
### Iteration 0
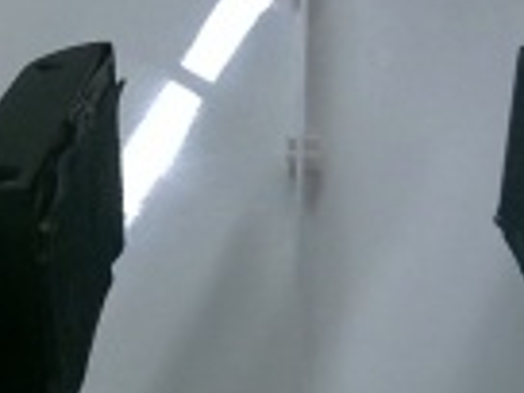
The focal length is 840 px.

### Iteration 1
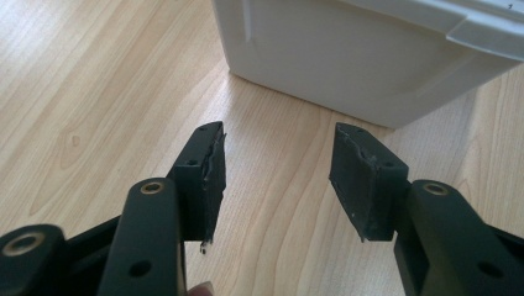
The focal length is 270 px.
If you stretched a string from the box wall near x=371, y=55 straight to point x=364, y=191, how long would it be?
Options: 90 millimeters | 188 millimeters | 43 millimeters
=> 90 millimeters
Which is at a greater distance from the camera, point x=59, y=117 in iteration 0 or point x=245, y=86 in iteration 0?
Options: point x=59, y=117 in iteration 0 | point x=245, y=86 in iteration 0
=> point x=245, y=86 in iteration 0
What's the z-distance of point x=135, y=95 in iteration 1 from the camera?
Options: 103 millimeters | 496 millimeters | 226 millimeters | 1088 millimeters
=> 226 millimeters
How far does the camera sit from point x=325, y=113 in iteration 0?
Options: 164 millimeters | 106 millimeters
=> 164 millimeters
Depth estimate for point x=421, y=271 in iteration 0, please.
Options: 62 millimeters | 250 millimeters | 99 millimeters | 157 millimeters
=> 157 millimeters
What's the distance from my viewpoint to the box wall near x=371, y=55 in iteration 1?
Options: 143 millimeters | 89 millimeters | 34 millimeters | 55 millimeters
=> 143 millimeters
